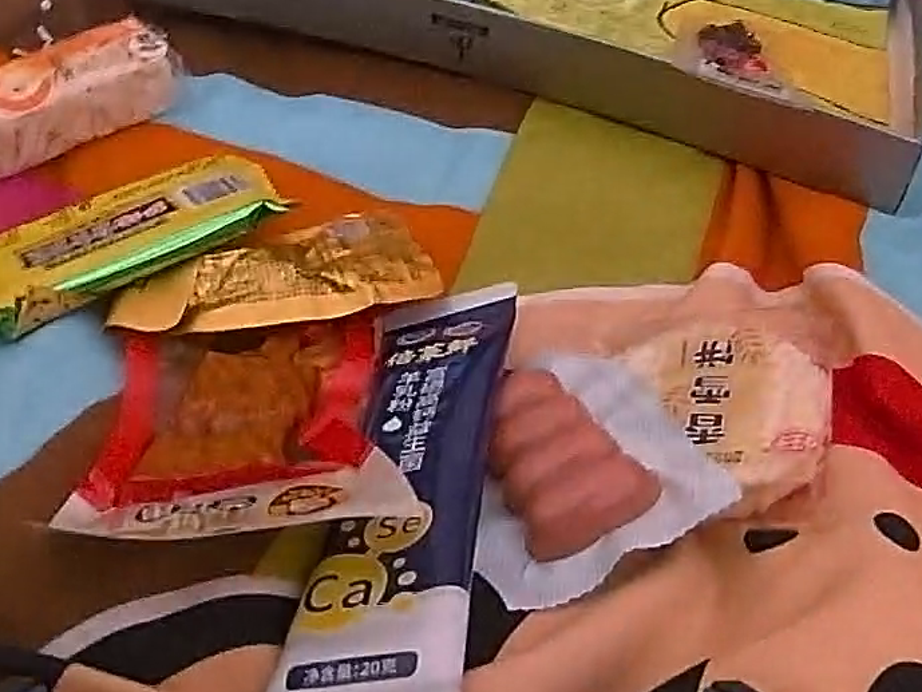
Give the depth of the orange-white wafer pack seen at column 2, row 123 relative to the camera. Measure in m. 0.312m.
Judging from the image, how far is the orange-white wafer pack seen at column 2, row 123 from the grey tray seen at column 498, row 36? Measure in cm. 18.4cm.
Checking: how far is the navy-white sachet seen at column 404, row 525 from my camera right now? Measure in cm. 22.1cm.
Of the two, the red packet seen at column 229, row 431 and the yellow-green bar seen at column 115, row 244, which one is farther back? The yellow-green bar.
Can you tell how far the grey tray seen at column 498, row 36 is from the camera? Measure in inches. 13.7in.
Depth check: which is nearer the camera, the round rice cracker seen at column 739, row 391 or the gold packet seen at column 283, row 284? The round rice cracker.
